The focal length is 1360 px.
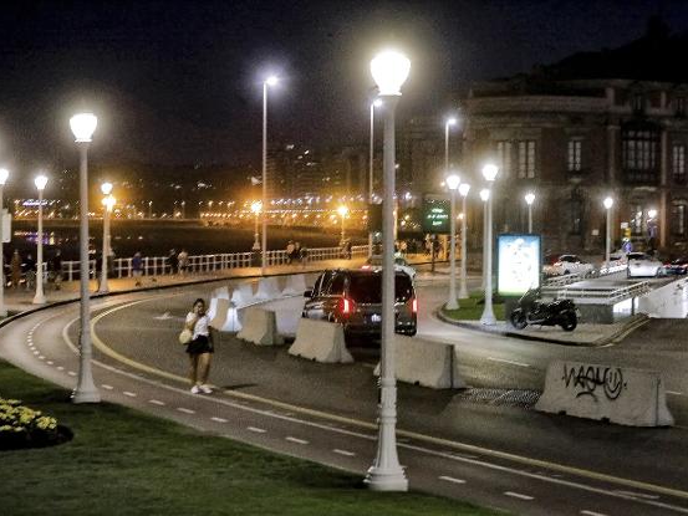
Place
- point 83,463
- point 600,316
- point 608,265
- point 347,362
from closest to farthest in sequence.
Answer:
point 83,463
point 347,362
point 600,316
point 608,265

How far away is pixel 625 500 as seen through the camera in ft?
48.4

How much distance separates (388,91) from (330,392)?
11378mm

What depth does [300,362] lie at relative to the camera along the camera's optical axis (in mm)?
30311

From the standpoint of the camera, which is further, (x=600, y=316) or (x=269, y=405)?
(x=600, y=316)

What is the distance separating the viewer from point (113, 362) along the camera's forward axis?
2981 cm

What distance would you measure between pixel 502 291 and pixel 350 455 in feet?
87.0

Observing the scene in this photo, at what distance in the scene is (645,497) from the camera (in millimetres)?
14934

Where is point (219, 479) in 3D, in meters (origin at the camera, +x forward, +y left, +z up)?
(14.83, 1.36, -2.42)

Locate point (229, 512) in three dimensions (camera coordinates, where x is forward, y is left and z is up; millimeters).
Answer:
(12702, 1070, -2384)

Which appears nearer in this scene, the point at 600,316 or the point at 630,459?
the point at 630,459

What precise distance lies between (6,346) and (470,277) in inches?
1830

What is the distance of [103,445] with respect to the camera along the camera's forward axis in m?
17.3

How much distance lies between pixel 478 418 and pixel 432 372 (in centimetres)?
431

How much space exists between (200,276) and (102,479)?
58362 millimetres

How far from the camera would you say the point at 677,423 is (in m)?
21.4

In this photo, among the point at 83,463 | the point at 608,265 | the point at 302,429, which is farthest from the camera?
the point at 608,265

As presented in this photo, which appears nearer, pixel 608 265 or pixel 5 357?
pixel 5 357

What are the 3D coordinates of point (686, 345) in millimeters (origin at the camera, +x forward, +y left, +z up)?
(36513, -9189, -2339)

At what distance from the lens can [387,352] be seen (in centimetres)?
1432

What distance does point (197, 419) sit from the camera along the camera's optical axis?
20919 millimetres

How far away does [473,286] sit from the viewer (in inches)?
2682

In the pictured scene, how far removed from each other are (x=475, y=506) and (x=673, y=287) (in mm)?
49747
